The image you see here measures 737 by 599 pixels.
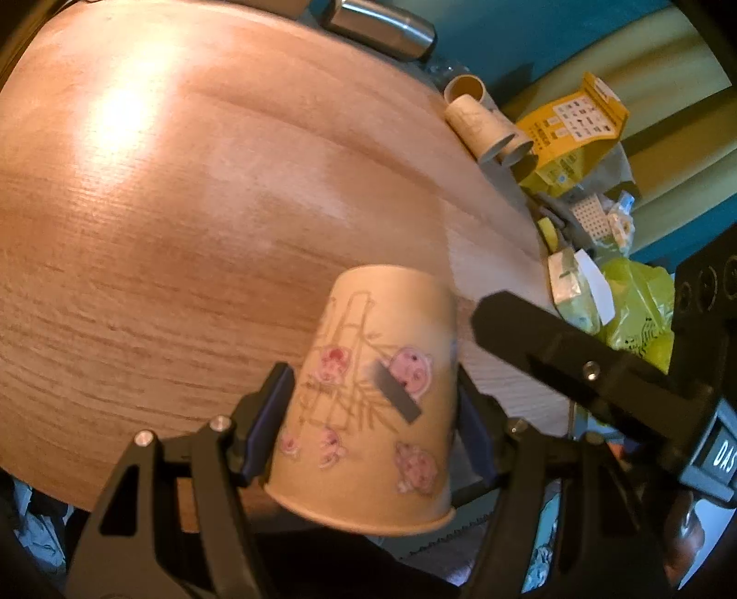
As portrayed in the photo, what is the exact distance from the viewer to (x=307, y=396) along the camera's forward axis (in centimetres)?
8.0

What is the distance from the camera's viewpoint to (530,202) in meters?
0.412

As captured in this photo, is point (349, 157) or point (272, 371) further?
point (349, 157)

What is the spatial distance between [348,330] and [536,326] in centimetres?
5.5

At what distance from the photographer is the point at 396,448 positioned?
66 mm

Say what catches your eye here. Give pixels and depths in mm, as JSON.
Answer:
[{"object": "round wooden table", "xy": [184, 208], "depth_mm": 114}, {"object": "beige paper cup", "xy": [373, 396], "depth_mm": 73}]

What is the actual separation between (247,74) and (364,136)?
11.5cm

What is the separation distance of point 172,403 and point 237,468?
5.4 cm

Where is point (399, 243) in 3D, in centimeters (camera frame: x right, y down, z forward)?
(2.3, -3.8, 19.3)

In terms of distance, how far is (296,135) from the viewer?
16.9 centimetres

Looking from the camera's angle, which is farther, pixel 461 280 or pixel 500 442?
pixel 461 280

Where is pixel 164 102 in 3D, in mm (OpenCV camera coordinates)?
(-131, -126, 113)

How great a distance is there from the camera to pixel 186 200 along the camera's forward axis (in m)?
0.115

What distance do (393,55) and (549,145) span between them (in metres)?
0.293

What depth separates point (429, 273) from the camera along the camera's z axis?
20.3 cm

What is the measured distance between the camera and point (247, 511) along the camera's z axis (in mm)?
92

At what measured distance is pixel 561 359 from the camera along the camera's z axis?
0.198 feet

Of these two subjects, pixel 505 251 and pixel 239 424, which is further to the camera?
pixel 505 251
